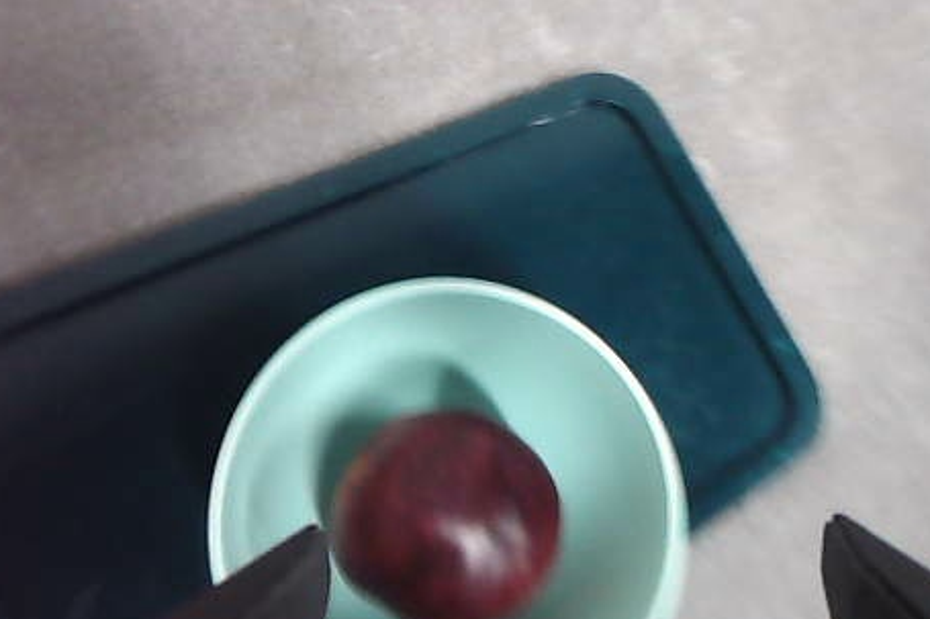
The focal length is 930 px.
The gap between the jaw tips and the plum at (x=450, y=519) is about 13.1 cm.
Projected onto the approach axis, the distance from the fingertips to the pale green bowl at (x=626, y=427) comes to 13.7 cm.
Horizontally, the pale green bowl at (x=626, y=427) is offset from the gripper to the right.
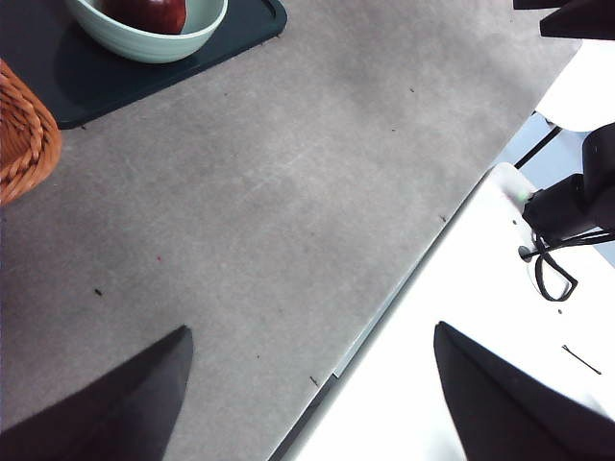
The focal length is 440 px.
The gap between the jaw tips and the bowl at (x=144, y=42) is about 28.2 cm.
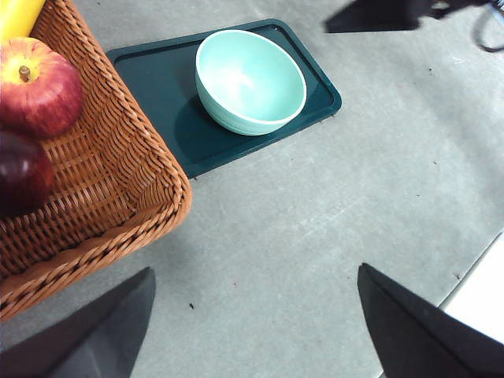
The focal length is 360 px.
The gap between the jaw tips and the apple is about 23.4 cm.
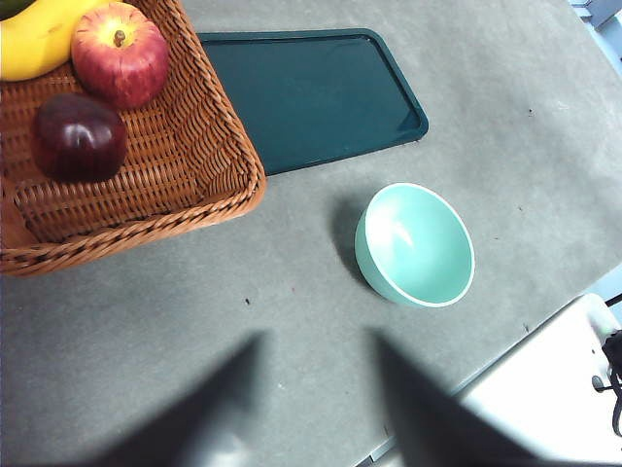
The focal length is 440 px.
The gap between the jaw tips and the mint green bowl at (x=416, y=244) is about 36.1 cm.
